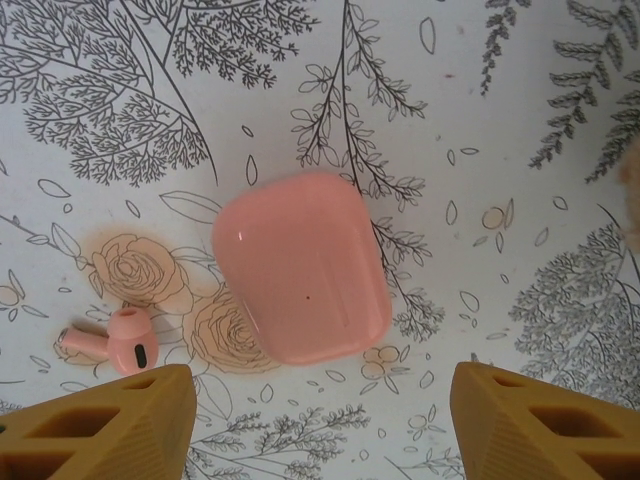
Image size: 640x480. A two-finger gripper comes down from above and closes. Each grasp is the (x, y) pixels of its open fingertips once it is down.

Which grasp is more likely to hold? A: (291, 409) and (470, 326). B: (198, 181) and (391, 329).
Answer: B

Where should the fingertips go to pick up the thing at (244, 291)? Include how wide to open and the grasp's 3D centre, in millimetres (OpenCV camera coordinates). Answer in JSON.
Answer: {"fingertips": [[204, 294], [411, 233]], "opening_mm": 68, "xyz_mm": [-5, 8, 123]}

